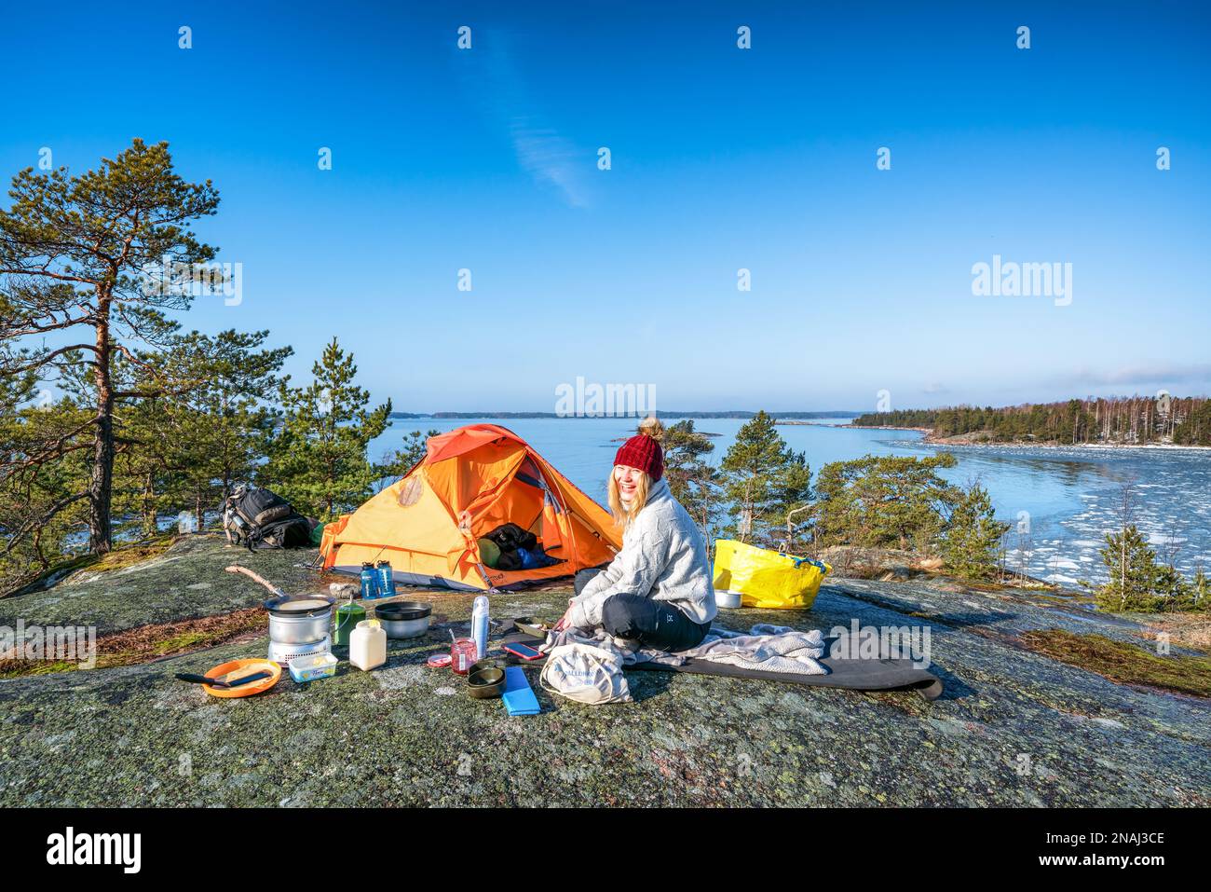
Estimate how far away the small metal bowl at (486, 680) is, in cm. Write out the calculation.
Opposite edges: (466, 683), (505, 683)
Actual span ≈ 26.4 cm
Span in the image = 505 - 466 = 39 px
Focal length ≈ 570 px
Distance from the camera = focal length * actual span / span in the image = 570 * 26.4 / 39 = 385.8 cm
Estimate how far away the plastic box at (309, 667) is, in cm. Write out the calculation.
Opposite edges: (288, 671), (338, 662)
Actual span ≈ 35.1 cm
Span in the image = sqrt((338 - 288)^2 + (671 - 662)^2) = 51 px
Distance from the camera = focal length * actual span / span in the image = 570 * 35.1 / 51 = 392.3 cm
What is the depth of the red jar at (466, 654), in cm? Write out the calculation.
Opposite edges: (464, 637), (464, 675)
Actual span ≈ 28.1 cm
Span in the image = 675 - 637 = 38 px
Distance from the camera = focal length * actual span / span in the image = 570 * 28.1 / 38 = 421.5 cm
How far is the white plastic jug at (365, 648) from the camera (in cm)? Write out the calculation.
Opposite edges: (368, 619), (367, 671)
Actual span ≈ 38.2 cm
Span in the image = sqrt((368 - 367)^2 + (671 - 619)^2) = 52 px
Distance from the camera = focal length * actual span / span in the image = 570 * 38.2 / 52 = 418.7 cm
